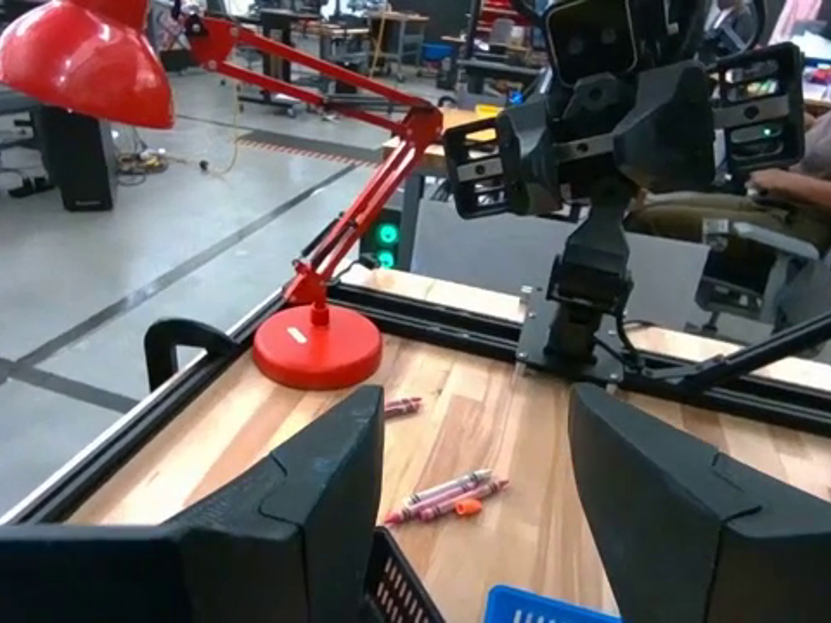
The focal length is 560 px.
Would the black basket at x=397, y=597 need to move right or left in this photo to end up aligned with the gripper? Right
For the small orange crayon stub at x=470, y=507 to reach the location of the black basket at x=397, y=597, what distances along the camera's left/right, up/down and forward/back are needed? Left by 56 mm, then down by 25 mm, then back by 106 mm
